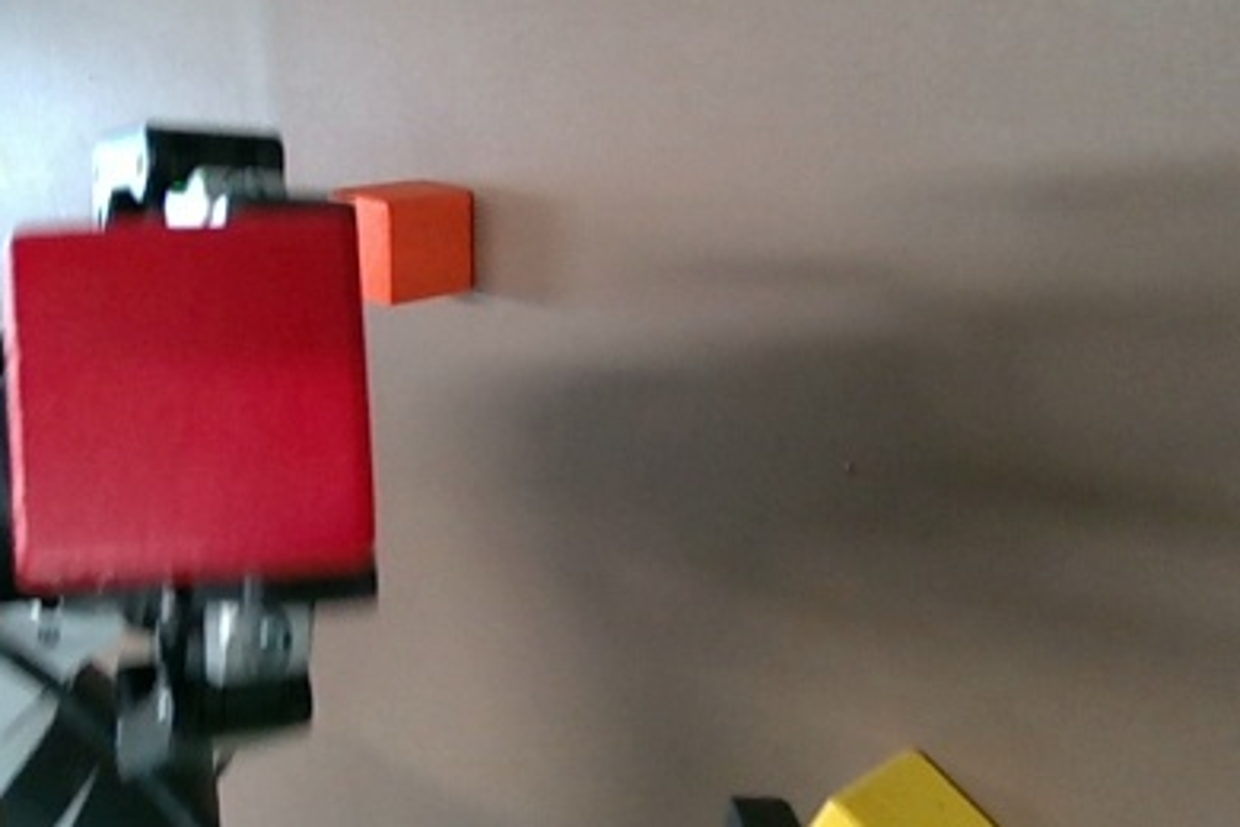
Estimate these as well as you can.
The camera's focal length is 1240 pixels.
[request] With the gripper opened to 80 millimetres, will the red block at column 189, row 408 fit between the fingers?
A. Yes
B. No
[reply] A. Yes
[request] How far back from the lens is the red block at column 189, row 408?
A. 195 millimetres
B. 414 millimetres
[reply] A. 195 millimetres
